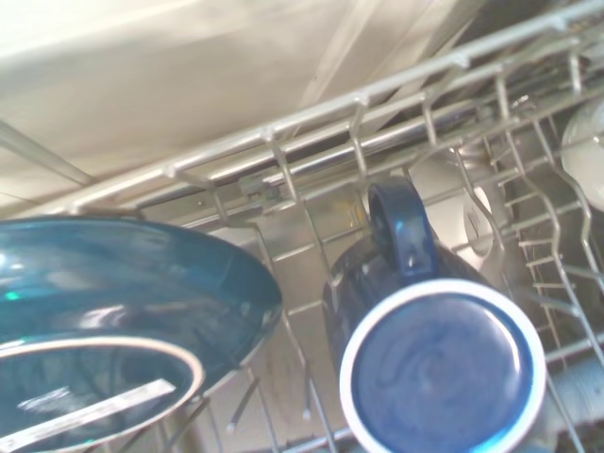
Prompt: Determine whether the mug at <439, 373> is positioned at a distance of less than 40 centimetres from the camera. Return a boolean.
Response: true

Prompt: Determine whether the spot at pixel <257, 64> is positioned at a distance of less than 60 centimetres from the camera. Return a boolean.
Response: true

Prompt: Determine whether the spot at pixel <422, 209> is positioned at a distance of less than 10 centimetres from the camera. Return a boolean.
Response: false

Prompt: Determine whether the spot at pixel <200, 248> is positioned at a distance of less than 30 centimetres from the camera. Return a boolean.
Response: true

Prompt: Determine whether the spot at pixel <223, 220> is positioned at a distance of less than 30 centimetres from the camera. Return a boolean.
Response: false

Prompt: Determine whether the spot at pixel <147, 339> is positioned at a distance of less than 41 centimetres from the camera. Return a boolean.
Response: true

